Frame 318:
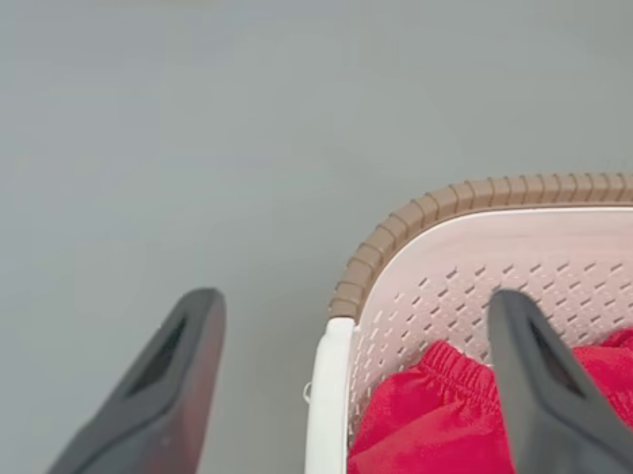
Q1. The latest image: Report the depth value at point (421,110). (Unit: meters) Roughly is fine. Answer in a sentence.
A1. The camera sees point (421,110) at a depth of 0.43 m.

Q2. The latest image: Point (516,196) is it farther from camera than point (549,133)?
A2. No.

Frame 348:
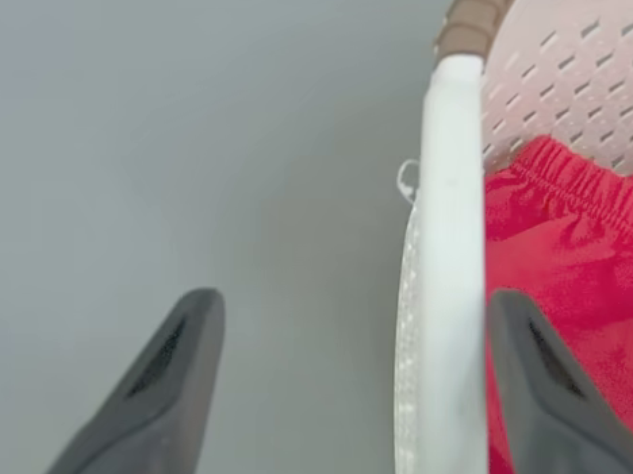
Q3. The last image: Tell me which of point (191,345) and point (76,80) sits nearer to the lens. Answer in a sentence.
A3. Between point (76,80) and point (191,345), the nearer to the camera turns out to be point (191,345).

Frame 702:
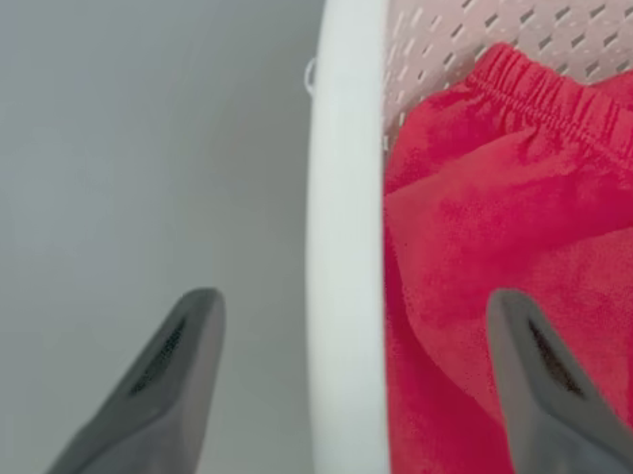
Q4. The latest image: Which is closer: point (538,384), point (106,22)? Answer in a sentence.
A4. Of point (538,384) and point (106,22), nearest the camera position is point (538,384).

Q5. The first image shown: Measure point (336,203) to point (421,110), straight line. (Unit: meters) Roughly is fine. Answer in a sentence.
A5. Point (421,110) lies at a distance from point (336,203) of about 0.09 m.

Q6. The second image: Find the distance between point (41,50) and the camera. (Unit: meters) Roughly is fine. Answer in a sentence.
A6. Judging by eye, point (41,50) is 0.26 m from the camera.

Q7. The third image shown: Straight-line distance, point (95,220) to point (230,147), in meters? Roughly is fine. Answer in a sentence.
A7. Point (95,220) and point (230,147) sit about 0.05 m from each other.

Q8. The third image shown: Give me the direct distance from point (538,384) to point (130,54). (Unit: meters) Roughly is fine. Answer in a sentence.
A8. The 3D distance between point (538,384) and point (130,54) comes to 0.20 m.

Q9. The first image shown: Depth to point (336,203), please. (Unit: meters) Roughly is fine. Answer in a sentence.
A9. The camera sees point (336,203) at a depth of 0.39 m.

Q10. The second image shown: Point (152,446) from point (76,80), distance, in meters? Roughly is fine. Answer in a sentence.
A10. Going straight from point (152,446) to point (76,80) covers 0.21 m.

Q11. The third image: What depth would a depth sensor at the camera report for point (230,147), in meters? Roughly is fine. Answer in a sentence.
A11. From the lens, point (230,147) is about 0.24 m away.

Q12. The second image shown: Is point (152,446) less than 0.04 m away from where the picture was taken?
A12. No.

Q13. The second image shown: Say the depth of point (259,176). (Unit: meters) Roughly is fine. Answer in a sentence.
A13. Seen from the camera, point (259,176) lies at a depth of 0.25 m.

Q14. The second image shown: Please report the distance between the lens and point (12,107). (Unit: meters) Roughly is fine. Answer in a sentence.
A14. Point (12,107) appears at a camera distance of 0.25 m.

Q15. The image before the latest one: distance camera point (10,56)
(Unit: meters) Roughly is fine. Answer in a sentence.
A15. Point (10,56) is at a depth of 0.26 m.

